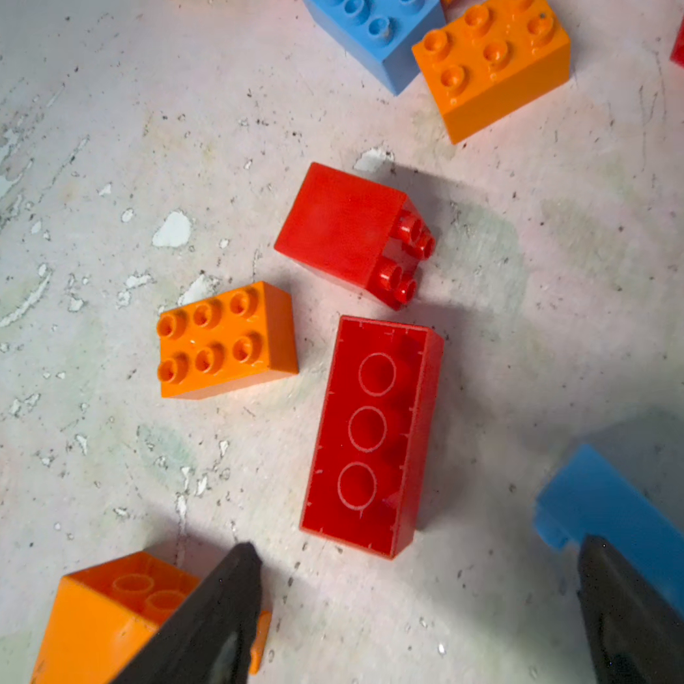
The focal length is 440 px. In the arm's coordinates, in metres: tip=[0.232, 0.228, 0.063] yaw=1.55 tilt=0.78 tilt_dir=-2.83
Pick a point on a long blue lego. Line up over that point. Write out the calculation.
Long blue lego: at (677, 565)
Where the gripper would land: (460, 516)
Error right in the picture ≈ 0.056 m
Error up in the picture ≈ -0.002 m
Picture right, in the arm's axes = (cos(yaw), sin(yaw)) = (cos(1.55), sin(1.55)) = (0.021, 1.000)
Picture up, in the arm's axes = (-sin(yaw), cos(yaw)) = (-1.000, 0.021)
Move = error right · picture right + error up · picture up = 0.056 · (0.021, 1.000) + (-0.002) · (-1.000, 0.021) = (0.003, 0.056) m
Target = tip + move = (0.232, 0.228) + (0.003, 0.056) = (0.235, 0.284) m
Distance to move = √(0.003² + 0.056²) = 0.056 m
Lined up to begin with (within 0.02 m)? 0.056 ≥ 0.02, so no
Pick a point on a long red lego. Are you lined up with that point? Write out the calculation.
Long red lego: at (372, 437)
Where the gripper would land: (460, 516)
Error right in the picture ≈ -0.022 m
Error up in the picture ≈ 0.023 m
Picture right, in the arm's axes = (cos(yaw), sin(yaw)) = (cos(1.55), sin(1.55)) = (0.021, 1.000)
Picture up, in the arm's axes = (-sin(yaw), cos(yaw)) = (-1.000, 0.021)
Move = error right · picture right + error up · picture up = -0.022 · (0.021, 1.000) + 0.023 · (-1.000, 0.021) = (-0.023, -0.022) m
Target = tip + move = (0.232, 0.228) + (-0.023, -0.022) = (0.209, 0.206) m
Distance to move = √((-0.023)² + (-0.022)²) = 0.032 m
Lined up (within 0.02 m)? 0.032 ≥ 0.02, so no
